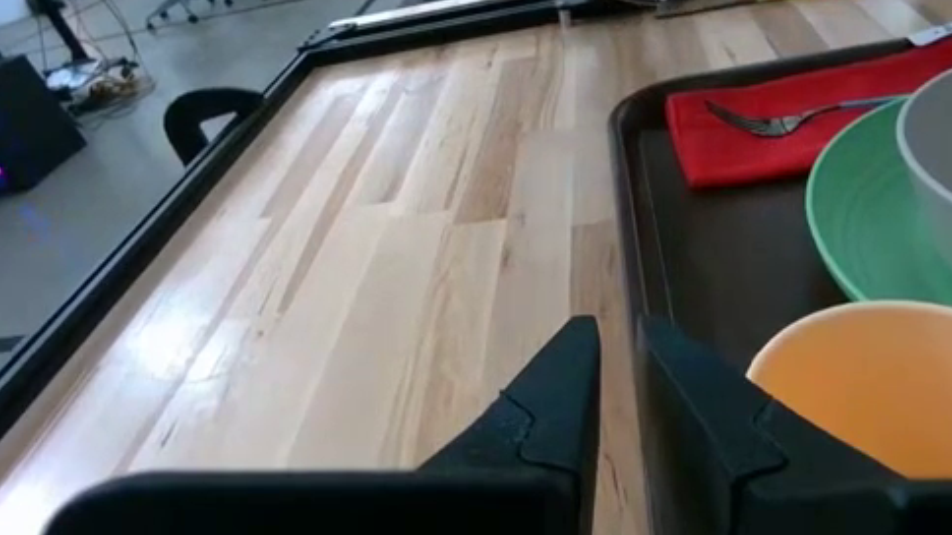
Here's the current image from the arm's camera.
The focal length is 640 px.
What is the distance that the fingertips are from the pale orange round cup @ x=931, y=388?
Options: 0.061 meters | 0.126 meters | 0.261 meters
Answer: 0.126 meters
